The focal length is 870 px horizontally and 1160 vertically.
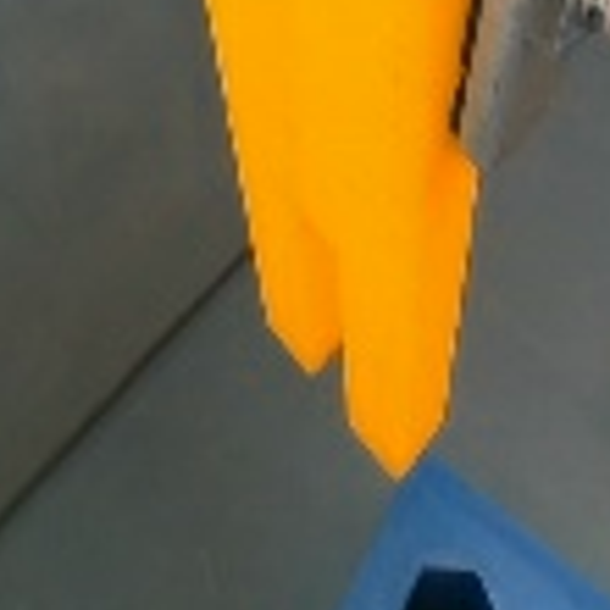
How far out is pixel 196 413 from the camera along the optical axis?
464 mm

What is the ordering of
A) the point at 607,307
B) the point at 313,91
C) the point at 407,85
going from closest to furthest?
the point at 407,85 → the point at 313,91 → the point at 607,307

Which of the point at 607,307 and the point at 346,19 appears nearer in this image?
the point at 346,19

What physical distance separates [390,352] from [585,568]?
279mm

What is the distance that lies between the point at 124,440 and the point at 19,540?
0.06 m

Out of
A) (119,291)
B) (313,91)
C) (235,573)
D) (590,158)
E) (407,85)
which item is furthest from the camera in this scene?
(590,158)

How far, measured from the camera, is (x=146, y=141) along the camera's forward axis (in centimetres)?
46.0

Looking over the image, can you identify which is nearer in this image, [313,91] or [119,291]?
[313,91]

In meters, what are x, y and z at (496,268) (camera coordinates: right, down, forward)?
(0.110, -0.016, 0.500)

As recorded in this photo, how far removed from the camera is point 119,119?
1.479 feet

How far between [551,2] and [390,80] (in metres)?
0.03

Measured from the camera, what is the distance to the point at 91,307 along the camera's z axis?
453 mm

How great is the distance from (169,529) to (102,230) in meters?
0.12

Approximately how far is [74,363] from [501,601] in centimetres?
22.5

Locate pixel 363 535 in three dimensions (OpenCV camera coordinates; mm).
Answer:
(29, 83, 437)

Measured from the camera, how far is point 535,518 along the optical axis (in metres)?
0.44

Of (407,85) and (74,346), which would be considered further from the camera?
(74,346)

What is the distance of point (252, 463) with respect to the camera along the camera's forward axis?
0.45 metres

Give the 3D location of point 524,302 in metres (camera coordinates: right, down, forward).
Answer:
(0.123, -0.002, 0.491)

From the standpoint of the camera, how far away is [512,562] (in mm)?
379

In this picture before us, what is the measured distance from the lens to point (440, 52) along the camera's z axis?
0.12 m

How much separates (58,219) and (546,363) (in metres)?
0.26

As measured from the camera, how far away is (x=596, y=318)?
0.49 m
